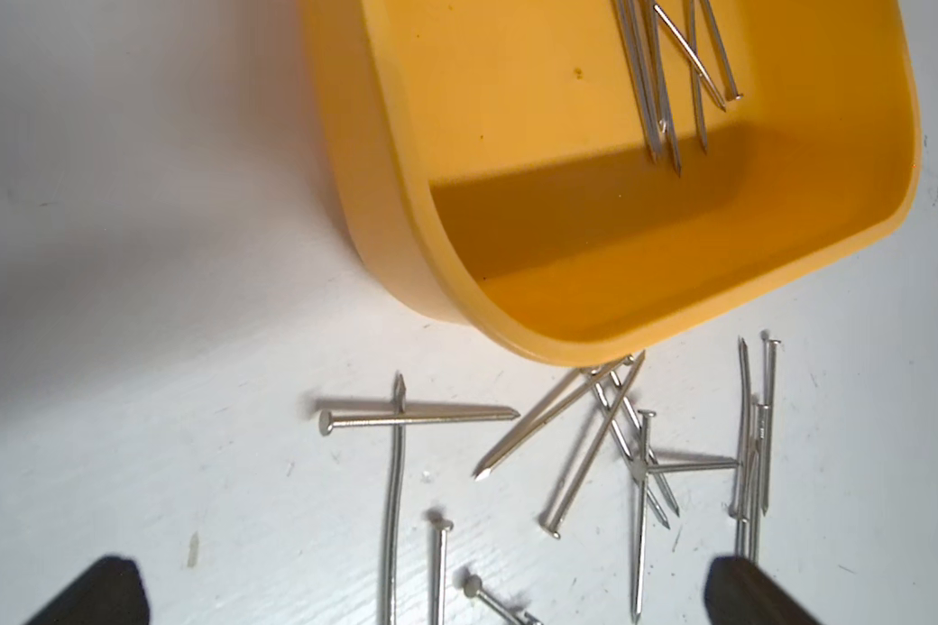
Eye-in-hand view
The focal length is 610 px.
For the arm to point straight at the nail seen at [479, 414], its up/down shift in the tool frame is 5.1 centimetres down.
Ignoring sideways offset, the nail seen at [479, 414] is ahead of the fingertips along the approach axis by 9.2 centimetres.
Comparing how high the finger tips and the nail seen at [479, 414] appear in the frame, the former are lower.
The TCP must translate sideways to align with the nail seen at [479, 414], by 1.6 centimetres right.
